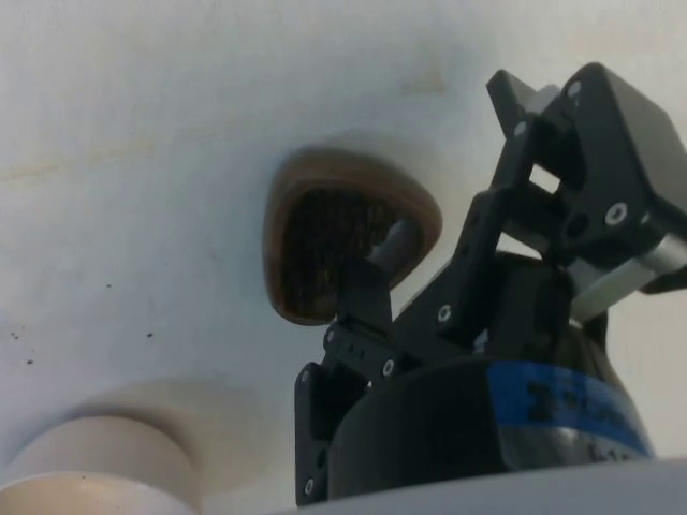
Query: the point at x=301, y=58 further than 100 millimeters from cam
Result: yes
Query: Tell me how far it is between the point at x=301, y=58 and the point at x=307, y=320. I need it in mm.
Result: It comes to 126 millimeters.
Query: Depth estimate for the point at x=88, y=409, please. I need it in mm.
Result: I'd estimate 378 millimeters.
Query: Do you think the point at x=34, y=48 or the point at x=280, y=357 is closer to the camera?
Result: The closer one is the point at x=34, y=48.
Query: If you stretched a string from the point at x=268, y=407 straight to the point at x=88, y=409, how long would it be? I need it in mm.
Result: Somewhere around 102 millimeters.
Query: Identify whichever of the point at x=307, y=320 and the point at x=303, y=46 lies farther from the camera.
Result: I'd go with the point at x=307, y=320.
